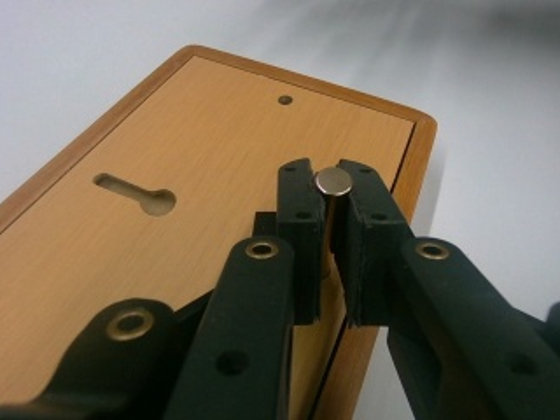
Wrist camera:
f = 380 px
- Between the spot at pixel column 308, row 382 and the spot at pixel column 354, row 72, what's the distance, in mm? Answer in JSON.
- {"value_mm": 171}
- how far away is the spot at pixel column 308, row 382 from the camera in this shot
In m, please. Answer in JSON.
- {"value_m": 0.100}
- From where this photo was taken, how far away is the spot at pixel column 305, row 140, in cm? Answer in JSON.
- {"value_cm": 14.4}
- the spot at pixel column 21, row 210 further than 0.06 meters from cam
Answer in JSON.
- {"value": true}
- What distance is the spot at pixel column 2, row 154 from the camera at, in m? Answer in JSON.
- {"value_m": 0.168}
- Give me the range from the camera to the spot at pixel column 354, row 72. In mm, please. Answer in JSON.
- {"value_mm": 212}
